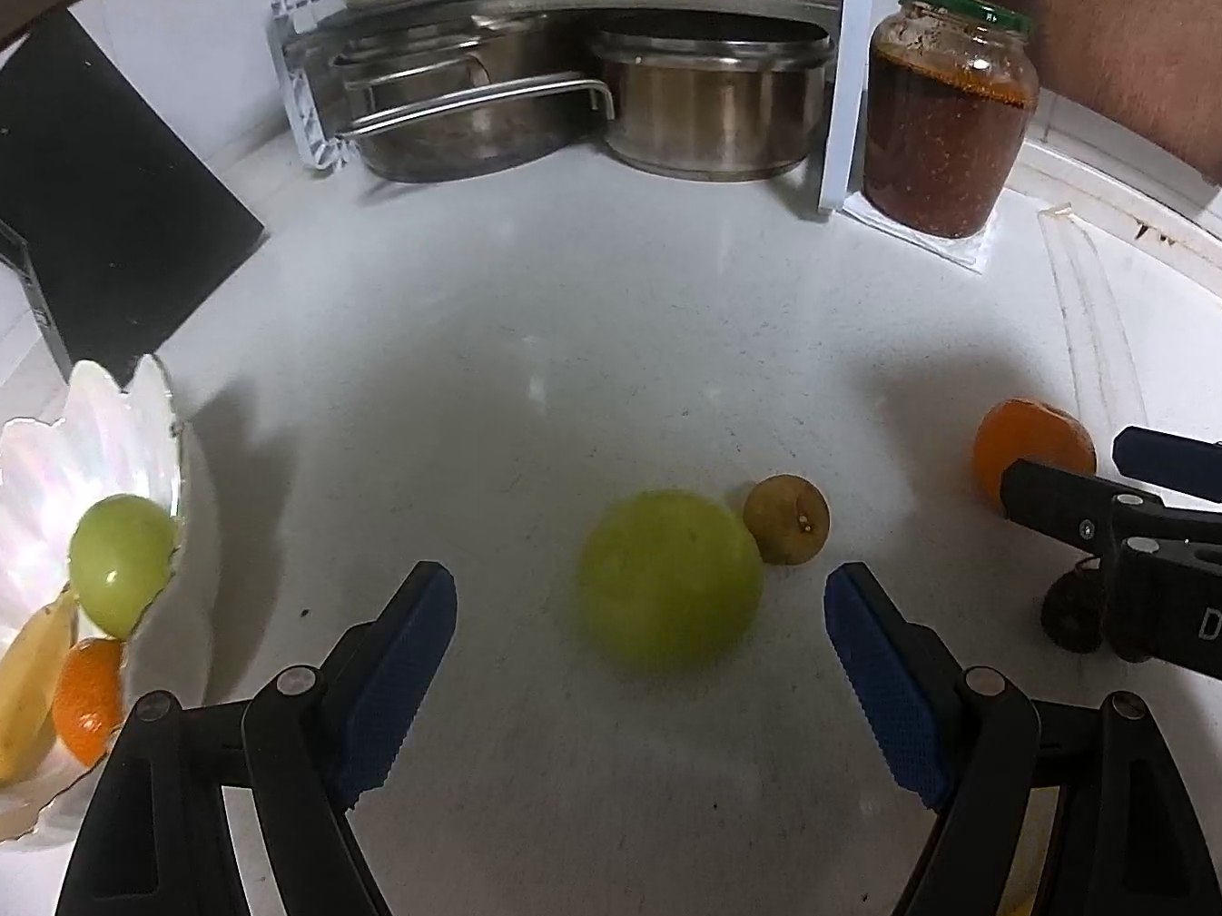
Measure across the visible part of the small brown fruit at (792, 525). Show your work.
True size ≈ 2.7 cm
Edge pixels: (768, 477), (809, 560)
Size in the image = √((809 − 768)² + (560 − 477)²) = 93 px
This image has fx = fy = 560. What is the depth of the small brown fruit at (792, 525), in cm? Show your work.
Distance from the camera = focal length × true size ÷ size in the image = 560 × 2.7 ÷ 93 = 16.3 cm
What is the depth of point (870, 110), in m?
0.266
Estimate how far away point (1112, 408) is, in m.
0.199
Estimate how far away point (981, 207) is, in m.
0.266
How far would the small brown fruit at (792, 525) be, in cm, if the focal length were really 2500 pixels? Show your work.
Distance from the camera = focal length × true size ÷ size in the image = 2500 × 2.7 ÷ 93 = 72.6 cm
